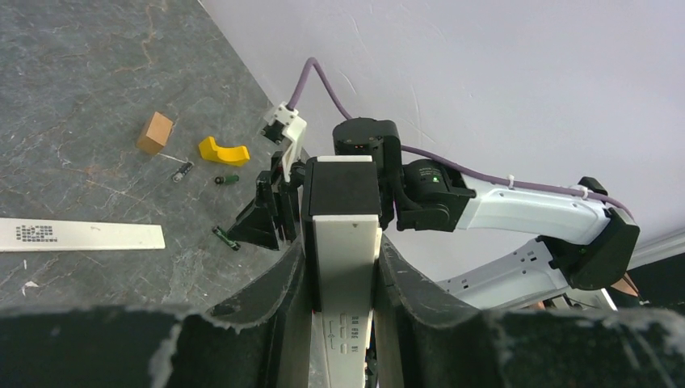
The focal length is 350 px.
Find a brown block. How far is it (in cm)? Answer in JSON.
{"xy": [155, 132], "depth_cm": 42.7}
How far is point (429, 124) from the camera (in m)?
0.770
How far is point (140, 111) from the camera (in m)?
0.454
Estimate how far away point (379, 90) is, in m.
0.769
